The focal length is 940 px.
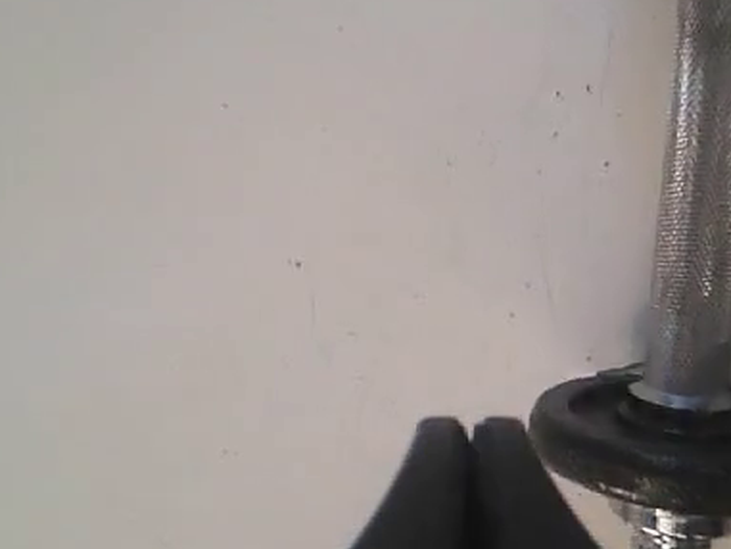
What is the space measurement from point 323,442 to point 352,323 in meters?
0.049

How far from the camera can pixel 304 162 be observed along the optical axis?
1.198 ft

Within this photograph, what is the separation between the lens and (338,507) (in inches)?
14.80

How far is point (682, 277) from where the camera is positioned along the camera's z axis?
0.266 meters

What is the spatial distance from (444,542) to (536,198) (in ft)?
0.820

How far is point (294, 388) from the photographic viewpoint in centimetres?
37.9

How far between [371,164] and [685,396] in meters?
0.145

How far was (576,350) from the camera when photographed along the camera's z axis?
1.072ft

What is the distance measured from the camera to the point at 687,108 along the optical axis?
0.840 feet

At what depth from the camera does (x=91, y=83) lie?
404 mm

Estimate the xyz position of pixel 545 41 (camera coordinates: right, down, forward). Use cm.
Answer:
(6.2, -8.0, 31.8)

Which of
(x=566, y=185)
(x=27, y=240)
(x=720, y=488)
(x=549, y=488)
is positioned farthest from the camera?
(x=27, y=240)

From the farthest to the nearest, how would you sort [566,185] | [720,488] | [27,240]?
[27,240], [566,185], [720,488]

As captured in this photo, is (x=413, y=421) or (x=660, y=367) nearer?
(x=660, y=367)

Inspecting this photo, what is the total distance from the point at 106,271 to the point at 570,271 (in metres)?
0.200

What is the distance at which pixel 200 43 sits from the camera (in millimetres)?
379

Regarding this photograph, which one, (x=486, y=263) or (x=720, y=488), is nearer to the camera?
(x=720, y=488)

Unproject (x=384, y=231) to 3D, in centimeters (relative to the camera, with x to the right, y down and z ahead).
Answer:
(0.7, -1.6, 35.4)

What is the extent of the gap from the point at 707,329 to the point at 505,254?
86mm

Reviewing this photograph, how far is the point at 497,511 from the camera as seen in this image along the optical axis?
0.306 ft

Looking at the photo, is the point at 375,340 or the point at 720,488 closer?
the point at 720,488

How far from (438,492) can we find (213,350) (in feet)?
1.003

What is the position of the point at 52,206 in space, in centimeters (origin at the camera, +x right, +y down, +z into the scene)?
(-13.3, -3.0, 42.1)
